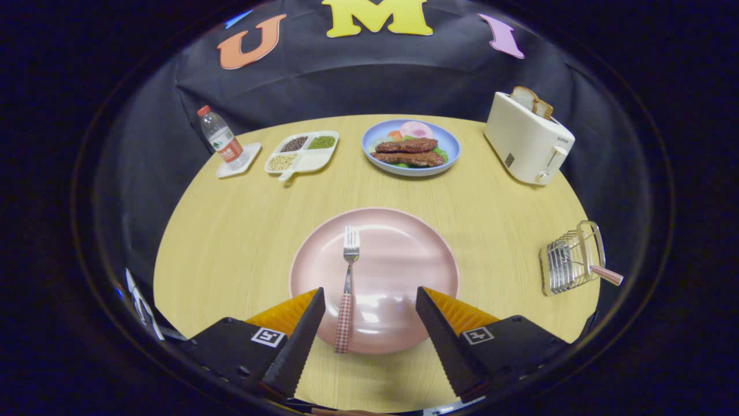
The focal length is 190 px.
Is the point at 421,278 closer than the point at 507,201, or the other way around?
the point at 421,278

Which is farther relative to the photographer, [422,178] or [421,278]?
[422,178]

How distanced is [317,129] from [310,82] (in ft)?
0.775

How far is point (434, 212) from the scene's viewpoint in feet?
0.936

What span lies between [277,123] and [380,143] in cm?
50.8

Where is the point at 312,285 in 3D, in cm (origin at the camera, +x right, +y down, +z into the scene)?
(-8.0, 10.8, 21.0)

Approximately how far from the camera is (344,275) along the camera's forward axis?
0.223 m

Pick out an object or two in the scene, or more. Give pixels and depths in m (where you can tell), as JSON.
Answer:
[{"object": "pink plate", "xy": [421, 254], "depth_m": 0.233}, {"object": "wooden table", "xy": [231, 231], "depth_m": 0.276}, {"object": "checked handle", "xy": [606, 275]}, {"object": "small tray", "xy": [251, 151], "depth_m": 0.408}]

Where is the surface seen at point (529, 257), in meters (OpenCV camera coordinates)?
(0.253, 0.087, 0.213)

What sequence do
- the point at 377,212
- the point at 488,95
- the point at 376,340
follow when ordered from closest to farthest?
1. the point at 376,340
2. the point at 377,212
3. the point at 488,95

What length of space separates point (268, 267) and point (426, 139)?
400 mm

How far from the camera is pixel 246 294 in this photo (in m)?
0.207

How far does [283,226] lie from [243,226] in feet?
0.312

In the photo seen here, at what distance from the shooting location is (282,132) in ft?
1.575

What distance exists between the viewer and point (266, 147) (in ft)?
1.420

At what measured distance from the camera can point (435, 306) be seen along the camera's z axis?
0.350ft

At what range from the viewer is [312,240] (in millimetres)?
232

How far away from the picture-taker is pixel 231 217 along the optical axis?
0.294 meters
